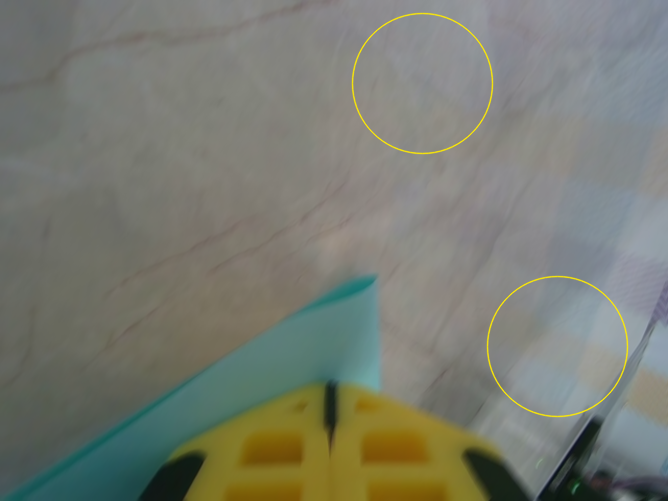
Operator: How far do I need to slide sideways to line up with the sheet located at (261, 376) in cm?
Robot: left 1.3 centimetres
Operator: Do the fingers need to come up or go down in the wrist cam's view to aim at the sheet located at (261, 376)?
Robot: up
